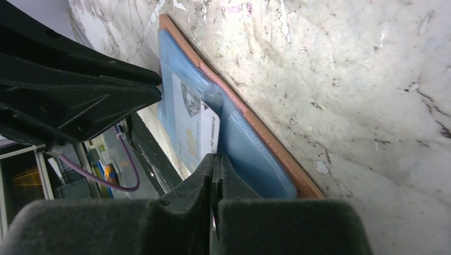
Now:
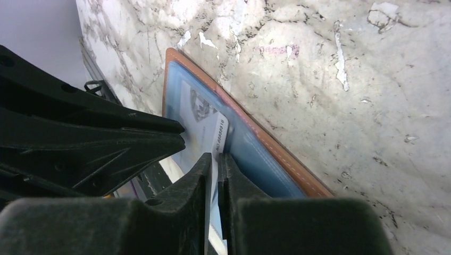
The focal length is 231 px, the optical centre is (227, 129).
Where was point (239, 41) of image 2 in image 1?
[204, 2]
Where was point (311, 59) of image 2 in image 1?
[262, 15]
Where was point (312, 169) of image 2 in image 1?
[268, 119]
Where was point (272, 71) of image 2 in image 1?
[232, 30]
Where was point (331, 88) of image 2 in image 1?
[278, 42]
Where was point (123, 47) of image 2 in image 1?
[108, 16]
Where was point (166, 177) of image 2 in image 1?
[157, 144]
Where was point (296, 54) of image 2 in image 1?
[250, 11]
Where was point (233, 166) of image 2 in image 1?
on the gripper
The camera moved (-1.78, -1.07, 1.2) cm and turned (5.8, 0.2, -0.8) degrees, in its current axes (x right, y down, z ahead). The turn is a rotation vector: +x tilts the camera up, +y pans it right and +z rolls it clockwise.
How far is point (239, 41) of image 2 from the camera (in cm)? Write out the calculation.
Match in image 1: (204, 2)
Lens distortion: small
With the camera's turn undone = (204, 2) rotated by (-5.8, -0.2, 0.8) degrees = (206, 31)
Parallax in x = 206 - 239 = -33 px
Pixels from centre = 206 - 227 = -21 px
Depth = (focal length · move right - pixels from centre · move ahead) / parallax = (231 · (-1.78) - (-21) · 1.2) / (-33) = (-411.18 - (-25.2)) / (-33) = -385.98 / (-33) = 11.7 cm
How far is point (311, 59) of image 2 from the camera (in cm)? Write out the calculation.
Match in image 1: (262, 15)
Lens distortion: small
With the camera's turn undone = (262, 15) rotated by (-5.8, -0.2, 0.8) degrees = (261, 43)
Parallax in x = 261 - 311 = -50 px
Pixels from centre = 261 - 227 = 34 px
Depth = (focal length · move right - pixels from centre · move ahead) / parallax = (231 · (-1.78) - 34 · 1.2) / (-50) = (-411.18 - 40.8) / (-50) = -451.98 / (-50) = 9.0 cm
